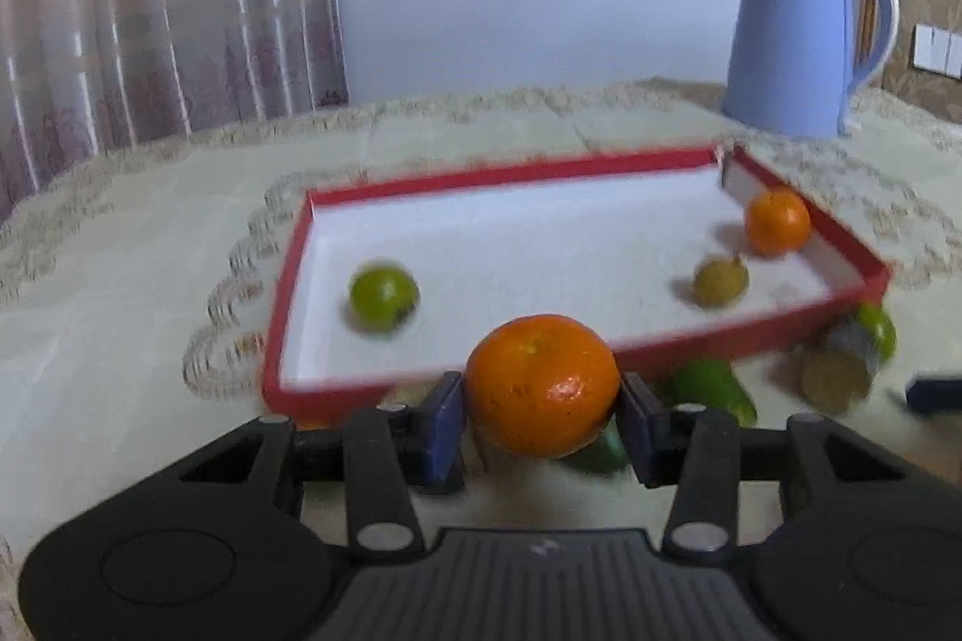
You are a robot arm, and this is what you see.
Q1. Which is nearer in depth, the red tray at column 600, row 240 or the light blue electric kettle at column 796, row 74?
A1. The red tray

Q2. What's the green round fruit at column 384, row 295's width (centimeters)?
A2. 3.3 cm

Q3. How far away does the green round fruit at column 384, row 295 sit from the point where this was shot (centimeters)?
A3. 24.9 cm

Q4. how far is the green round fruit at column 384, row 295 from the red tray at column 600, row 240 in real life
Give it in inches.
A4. 5.9 in

